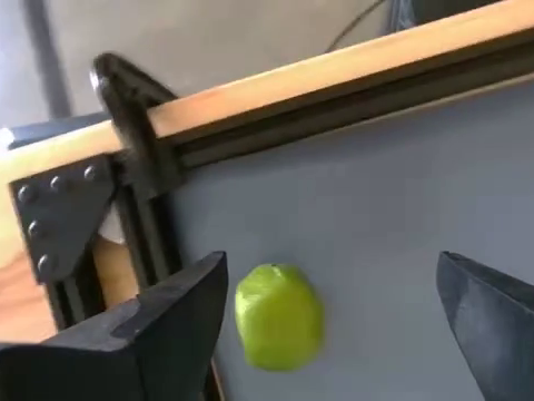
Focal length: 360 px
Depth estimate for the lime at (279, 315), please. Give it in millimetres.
It's roughly 173mm from the lens.
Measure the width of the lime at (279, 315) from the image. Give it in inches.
About 1.7in.
